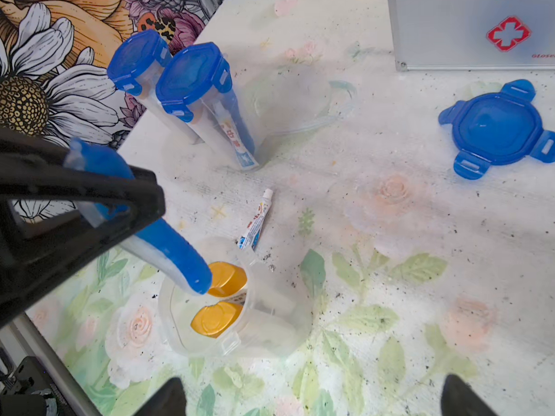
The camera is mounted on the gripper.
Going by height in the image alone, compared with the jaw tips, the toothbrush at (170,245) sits higher.
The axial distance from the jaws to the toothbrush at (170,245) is 3.2 inches.
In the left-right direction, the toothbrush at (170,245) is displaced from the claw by 3.1 inches left.
